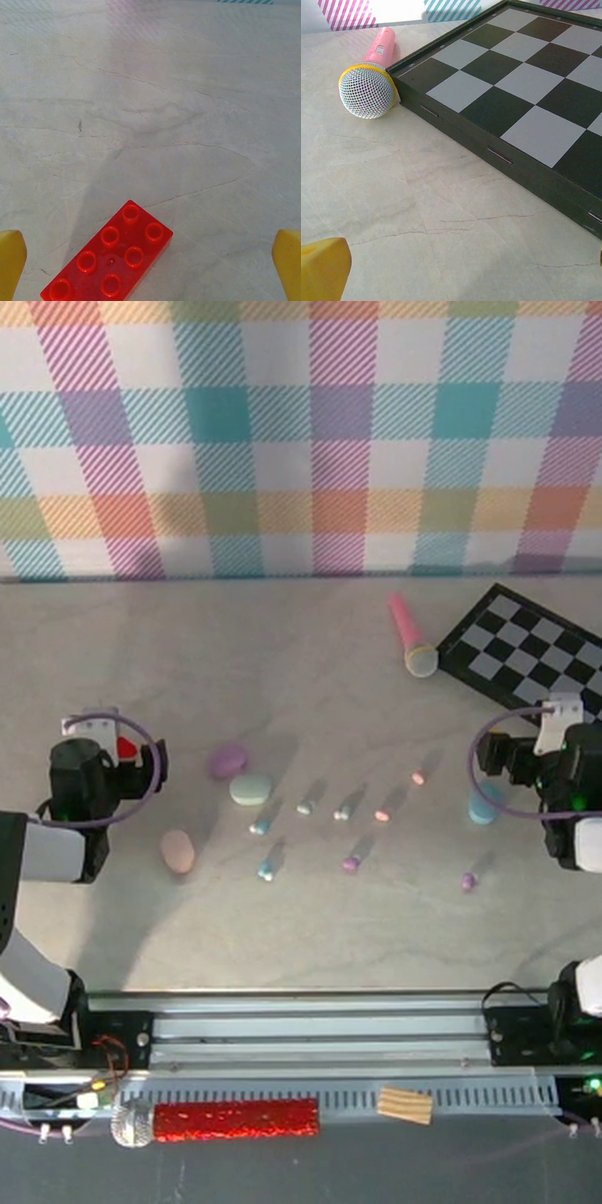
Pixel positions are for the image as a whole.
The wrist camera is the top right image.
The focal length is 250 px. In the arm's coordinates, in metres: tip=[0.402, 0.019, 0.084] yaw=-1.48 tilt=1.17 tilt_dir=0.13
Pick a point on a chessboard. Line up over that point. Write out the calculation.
Chessboard: at (557, 96)
Going straight down, the gripper lands at: (486, 295)
Gap right in the image ≈ 0.060 m
Gap up in the image ≈ 0.120 m
Image right, in the arm's axes = (cos(yaw), sin(yaw)) = (cos(-1.48), sin(-1.48)) = (0.091, -0.996)
Image up, in the arm's axes = (-sin(yaw), cos(yaw)) = (0.996, 0.091)
Move = gap right * image right + gap up * image up = 0.060 * (0.091, -0.996) + 0.120 * (0.996, 0.091) = (0.125, -0.049) m
Target = tip + move = (0.402, 0.019) + (0.125, -0.049) = (0.527, -0.030) m
Distance to move = sqrt(0.125^2 + (-0.049)^2) = 0.134 m
Lined up to begin with (within 0.02 m)? 0.134 >= 0.02, so no
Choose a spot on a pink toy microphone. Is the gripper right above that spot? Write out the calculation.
Pink toy microphone: at (368, 86)
Going straight down, the gripper lands at: (486, 295)
Gap right in the image ≈ -0.098 m
Gap up in the image ≈ 0.161 m
Image right, in the arm's axes = (cos(yaw), sin(yaw)) = (cos(-1.48), sin(-1.48)) = (0.091, -0.996)
Image up, in the arm's axes = (-sin(yaw), cos(yaw)) = (0.996, 0.091)
Move = gap right * image right + gap up * image up = -0.098 * (0.091, -0.996) + 0.161 * (0.996, 0.091) = (0.151, 0.112) m
Target = tip + move = (0.402, 0.019) + (0.151, 0.112) = (0.553, 0.131) m
Distance to move = sqrt(0.151^2 + 0.112^2) = 0.188 m
Lined up (within 0.02 m)? 0.188 >= 0.02, so no
